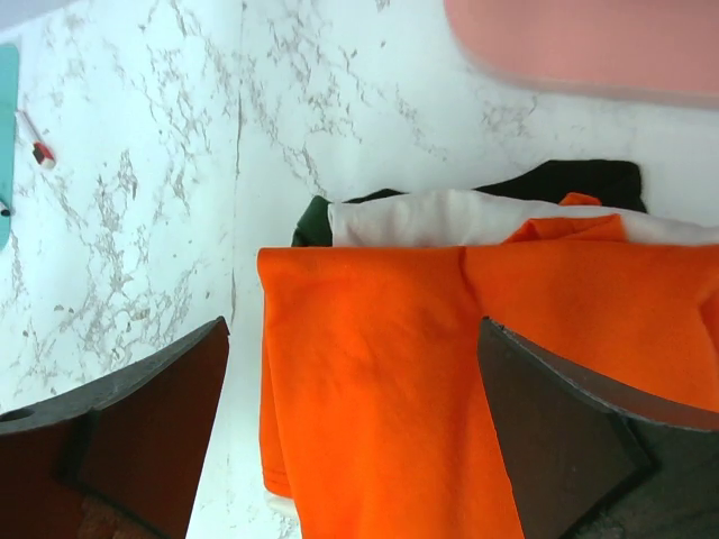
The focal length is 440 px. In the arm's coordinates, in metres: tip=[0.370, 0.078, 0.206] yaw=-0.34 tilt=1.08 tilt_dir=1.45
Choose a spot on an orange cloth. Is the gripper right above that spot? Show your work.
Orange cloth: at (378, 435)
Going straight down, the gripper lands at: (411, 336)
Error right in the image ≈ -0.020 m
Error up in the image ≈ -0.049 m
Image right, in the arm's axes = (cos(yaw), sin(yaw)) = (cos(-0.34), sin(-0.34)) = (0.943, -0.333)
Image up, in the arm's axes = (-sin(yaw), cos(yaw)) = (0.333, 0.943)
Move = error right · image right + error up · image up = -0.020 · (0.943, -0.333) + (-0.049) · (0.333, 0.943) = (-0.035, -0.040) m
Target = tip + move = (0.370, 0.078) + (-0.035, -0.040) = (0.335, 0.038) m
Distance to move = √((-0.035)² + (-0.040)²) = 0.053 m
Lined up (within 0.02 m)? 0.053 ≥ 0.02, so no
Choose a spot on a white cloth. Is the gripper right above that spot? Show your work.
White cloth: at (453, 216)
Going straight down, the gripper lands at: (411, 336)
Error right in the image ≈ 0.021 m
Error up in the image ≈ 0.065 m
Image right, in the arm's axes = (cos(yaw), sin(yaw)) = (cos(-0.34), sin(-0.34)) = (0.943, -0.333)
Image up, in the arm's axes = (-sin(yaw), cos(yaw)) = (0.333, 0.943)
Move = error right · image right + error up · image up = 0.021 · (0.943, -0.333) + 0.065 · (0.333, 0.943) = (0.041, 0.054) m
Target = tip + move = (0.370, 0.078) + (0.041, 0.054) = (0.411, 0.132) m
Distance to move = √(0.041² + 0.054²) = 0.068 m
Lined up (within 0.02 m)? 0.068 ≥ 0.02, so no
